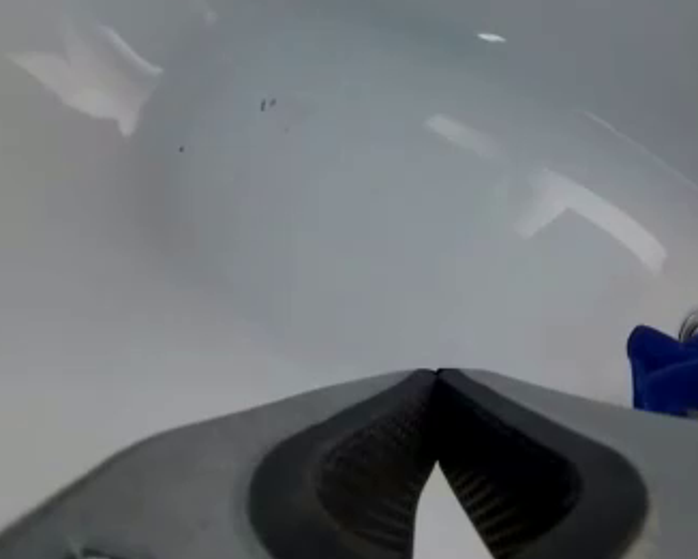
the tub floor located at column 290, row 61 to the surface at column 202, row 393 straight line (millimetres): 318
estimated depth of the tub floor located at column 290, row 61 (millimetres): 285
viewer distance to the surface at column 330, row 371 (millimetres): 275
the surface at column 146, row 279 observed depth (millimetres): 297
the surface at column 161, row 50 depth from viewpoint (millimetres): 287
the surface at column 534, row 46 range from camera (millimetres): 217
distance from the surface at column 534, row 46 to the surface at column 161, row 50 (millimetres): 385
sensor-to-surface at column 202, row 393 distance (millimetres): 286
